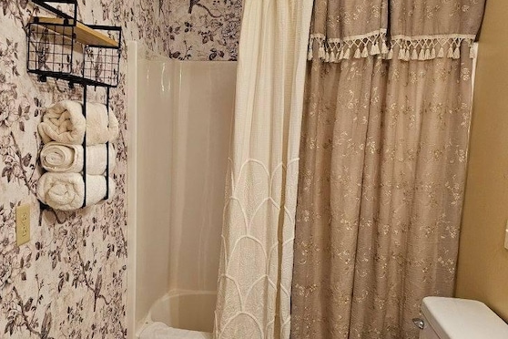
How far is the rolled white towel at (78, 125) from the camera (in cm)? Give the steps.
Edge pixels: (38, 126), (119, 126)
Physical span ≈ 24.2 cm
Apparent span = 119 − 38 = 81 px
Focal length ≈ 490 px
Distance = focal length × physical span ÷ apparent span = 490 × 24.2 ÷ 81 = 146.4 cm
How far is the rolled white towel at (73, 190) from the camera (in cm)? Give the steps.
Edge pixels: (36, 191), (113, 193)
Physical span ≈ 23.1 cm
Apparent span = √((113 − 36)² + (193 − 191)²) = 77 px
Distance = focal length × physical span ÷ apparent span = 490 × 23.1 ÷ 77 = 147.0 cm
